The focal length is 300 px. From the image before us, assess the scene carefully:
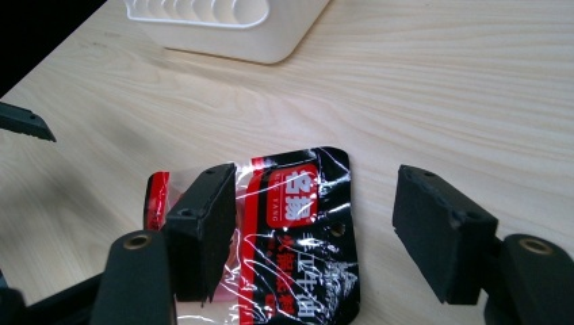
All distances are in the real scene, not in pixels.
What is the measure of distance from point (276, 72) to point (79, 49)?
1.360 ft

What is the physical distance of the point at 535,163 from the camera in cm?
15.8

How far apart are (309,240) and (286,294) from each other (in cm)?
3.2

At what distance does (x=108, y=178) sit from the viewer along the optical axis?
0.285m

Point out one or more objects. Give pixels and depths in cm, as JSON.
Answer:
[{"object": "packet", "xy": [298, 229], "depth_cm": 17.5}]

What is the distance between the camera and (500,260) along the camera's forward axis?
64 millimetres

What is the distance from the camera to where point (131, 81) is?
0.366 metres

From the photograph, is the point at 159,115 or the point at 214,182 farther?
the point at 159,115

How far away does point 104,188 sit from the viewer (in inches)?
10.97

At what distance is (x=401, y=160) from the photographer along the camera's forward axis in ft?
0.613

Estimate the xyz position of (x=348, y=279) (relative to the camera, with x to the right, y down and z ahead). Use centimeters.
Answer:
(3.3, 6.2, 15.5)

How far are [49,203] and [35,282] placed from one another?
84mm

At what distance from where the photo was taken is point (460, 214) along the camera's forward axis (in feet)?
0.226

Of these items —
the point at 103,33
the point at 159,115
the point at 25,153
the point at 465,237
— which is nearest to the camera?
the point at 465,237

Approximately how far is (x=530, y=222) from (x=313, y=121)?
14.5cm

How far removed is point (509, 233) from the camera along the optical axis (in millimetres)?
147

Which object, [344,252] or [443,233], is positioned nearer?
[443,233]

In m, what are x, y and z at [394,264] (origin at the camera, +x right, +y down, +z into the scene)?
(0.058, 0.055, 0.158)
